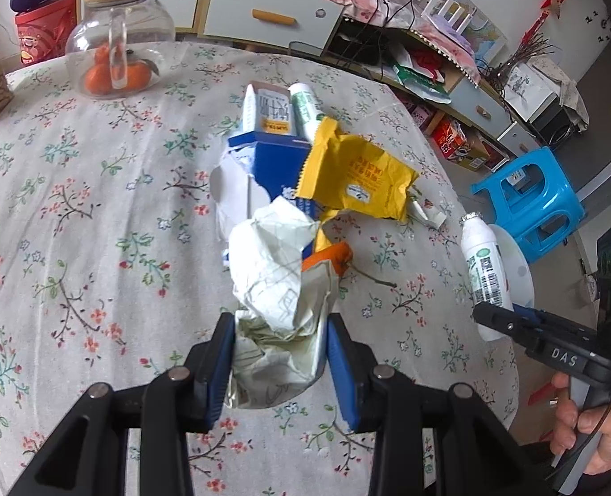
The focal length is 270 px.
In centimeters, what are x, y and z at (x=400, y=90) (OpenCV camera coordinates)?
(40.5, -64.7, 94.9)

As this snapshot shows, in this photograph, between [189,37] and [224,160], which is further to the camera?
[189,37]

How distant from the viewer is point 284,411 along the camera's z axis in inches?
6.21

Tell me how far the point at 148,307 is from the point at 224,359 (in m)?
0.097

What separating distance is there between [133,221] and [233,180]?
0.263ft

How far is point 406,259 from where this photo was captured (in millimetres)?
259

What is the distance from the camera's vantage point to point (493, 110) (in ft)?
3.009

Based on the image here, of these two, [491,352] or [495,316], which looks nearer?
[495,316]

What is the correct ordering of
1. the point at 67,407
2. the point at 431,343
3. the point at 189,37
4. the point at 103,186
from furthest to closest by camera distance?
the point at 189,37
the point at 431,343
the point at 103,186
the point at 67,407

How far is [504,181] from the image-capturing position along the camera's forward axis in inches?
42.11

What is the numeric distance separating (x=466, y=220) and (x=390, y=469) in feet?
0.750

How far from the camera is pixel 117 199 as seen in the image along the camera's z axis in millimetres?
171

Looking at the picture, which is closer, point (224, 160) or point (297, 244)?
point (297, 244)

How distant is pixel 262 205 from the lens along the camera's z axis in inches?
7.52

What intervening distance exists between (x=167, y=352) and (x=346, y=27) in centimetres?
89.7

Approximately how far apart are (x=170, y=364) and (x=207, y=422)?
4.04 inches

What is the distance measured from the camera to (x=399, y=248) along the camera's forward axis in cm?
26.2

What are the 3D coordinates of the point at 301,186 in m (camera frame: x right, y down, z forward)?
(-0.003, -0.044, 0.192)

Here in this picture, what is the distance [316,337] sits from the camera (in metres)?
0.109

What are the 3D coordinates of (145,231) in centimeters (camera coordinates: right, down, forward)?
(-11.3, -1.2, 17.1)

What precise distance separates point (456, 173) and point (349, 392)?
1287 millimetres

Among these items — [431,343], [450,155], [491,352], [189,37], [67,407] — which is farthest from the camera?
[450,155]

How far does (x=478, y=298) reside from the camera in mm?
197
